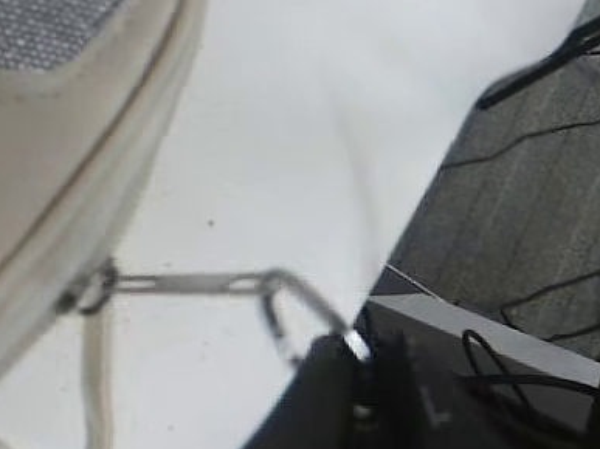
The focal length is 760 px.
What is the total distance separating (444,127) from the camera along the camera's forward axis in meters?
0.316

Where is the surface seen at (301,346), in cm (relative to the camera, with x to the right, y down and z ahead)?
(0.1, 4.4, 28.2)

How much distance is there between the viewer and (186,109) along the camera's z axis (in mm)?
279

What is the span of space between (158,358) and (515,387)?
0.442 meters

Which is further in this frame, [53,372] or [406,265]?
[406,265]

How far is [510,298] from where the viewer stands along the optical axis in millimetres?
1164

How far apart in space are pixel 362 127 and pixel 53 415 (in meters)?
0.151

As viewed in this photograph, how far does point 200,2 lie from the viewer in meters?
0.286

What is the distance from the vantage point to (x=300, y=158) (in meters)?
0.292

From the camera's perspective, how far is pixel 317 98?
0.976 feet

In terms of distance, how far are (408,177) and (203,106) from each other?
8.7cm

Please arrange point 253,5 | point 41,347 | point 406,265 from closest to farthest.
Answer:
1. point 41,347
2. point 253,5
3. point 406,265

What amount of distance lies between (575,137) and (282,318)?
1.082 meters

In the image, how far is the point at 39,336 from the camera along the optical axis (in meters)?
0.251

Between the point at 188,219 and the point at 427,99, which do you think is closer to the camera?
the point at 188,219

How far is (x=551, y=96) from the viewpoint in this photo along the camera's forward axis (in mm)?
1232

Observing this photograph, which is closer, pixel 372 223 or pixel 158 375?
pixel 158 375

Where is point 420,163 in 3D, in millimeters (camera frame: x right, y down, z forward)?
(50, -25, 310)

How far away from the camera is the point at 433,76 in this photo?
0.317 metres

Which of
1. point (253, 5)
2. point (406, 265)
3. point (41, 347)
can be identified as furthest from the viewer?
point (406, 265)

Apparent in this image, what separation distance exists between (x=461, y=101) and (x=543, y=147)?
956 millimetres

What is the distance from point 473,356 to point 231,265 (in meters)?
0.433

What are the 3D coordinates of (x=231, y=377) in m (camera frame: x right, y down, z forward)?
(-0.024, 0.053, 0.272)
